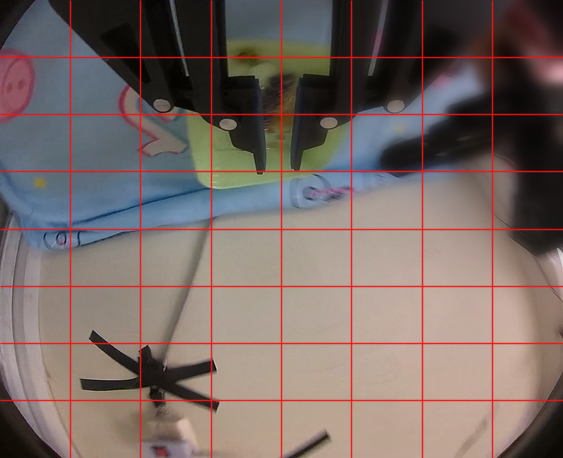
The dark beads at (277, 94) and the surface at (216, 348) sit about 31.5 centimeters from each other.
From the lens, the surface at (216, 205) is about 30.6 centimeters away.
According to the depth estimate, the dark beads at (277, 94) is 21.8 centimeters from the camera.
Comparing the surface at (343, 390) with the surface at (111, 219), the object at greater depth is the surface at (111, 219).
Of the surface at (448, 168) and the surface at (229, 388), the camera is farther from the surface at (448, 168).
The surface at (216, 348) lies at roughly 22.9 centimeters from the camera.
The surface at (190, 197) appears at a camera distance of 29.2 centimeters.
